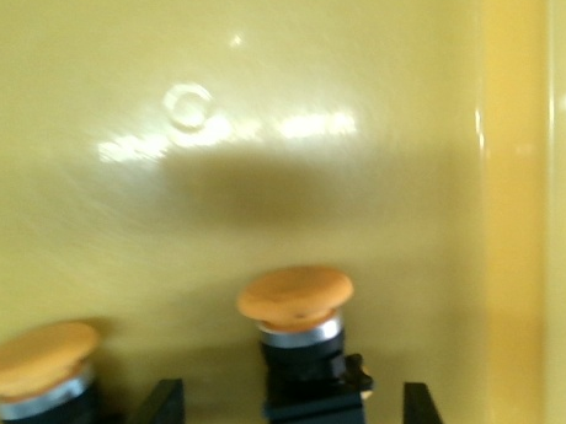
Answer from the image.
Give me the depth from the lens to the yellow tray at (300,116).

About 17.4 cm.

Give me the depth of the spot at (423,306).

About 18.3 cm.

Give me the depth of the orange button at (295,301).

About 15.2 cm.

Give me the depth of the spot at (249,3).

About 16.9 cm.

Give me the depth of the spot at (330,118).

About 17.4 cm.

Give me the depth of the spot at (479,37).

About 17.2 cm.

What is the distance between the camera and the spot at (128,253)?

About 17.5 cm.

